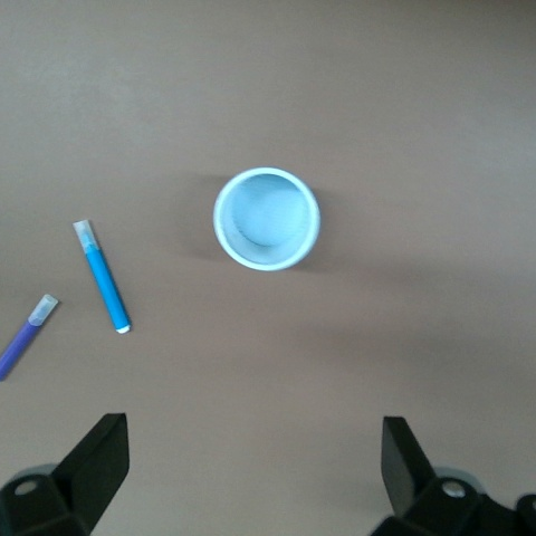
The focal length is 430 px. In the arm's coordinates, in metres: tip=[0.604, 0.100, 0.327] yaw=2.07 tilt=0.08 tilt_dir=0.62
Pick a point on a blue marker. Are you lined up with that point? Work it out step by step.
Blue marker: pixel (103, 277)
Going straight down, the gripper lands at: (273, 266)
Offset right in the picture ≈ -0.188 m
Offset up in the picture ≈ -0.008 m
Picture right, in the arm's axes = (cos(yaw), sin(yaw)) = (cos(2.07), sin(2.07)) = (-0.479, 0.878)
Picture up, in the arm's axes = (-sin(yaw), cos(yaw)) = (-0.878, -0.479)
Move = offset right × picture right + offset up × picture up = -0.188 × (-0.479, 0.878) + (-0.008) × (-0.878, -0.479) = (0.097, -0.161) m
Target = tip + move = (0.604, 0.100) + (0.097, -0.161) = (0.701, -0.061) m
Distance to move = √(0.097² + (-0.161)²) = 0.188 m
Lined up (within 0.02 m)? 0.188 ≥ 0.02, so no
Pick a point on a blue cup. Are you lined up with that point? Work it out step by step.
Blue cup: pixel (266, 220)
Going straight down, the gripper lands at: (273, 266)
Offset right in the picture ≈ -0.007 m
Offset up in the picture ≈ 0.052 m
Picture right, in the arm's axes = (cos(yaw), sin(yaw)) = (cos(2.07), sin(2.07)) = (-0.479, 0.878)
Picture up, in the arm's axes = (-sin(yaw), cos(yaw)) = (-0.878, -0.479)
Move = offset right × picture right + offset up × picture up = -0.007 × (-0.479, 0.878) + 0.052 × (-0.878, -0.479) = (-0.042, -0.031) m
Target = tip + move = (0.604, 0.100) + (-0.042, -0.031) = (0.562, 0.069) m
Distance to move = √((-0.042)² + (-0.031)²) = 0.052 m
Lined up (within 0.02 m)? 0.052 ≥ 0.02, so no
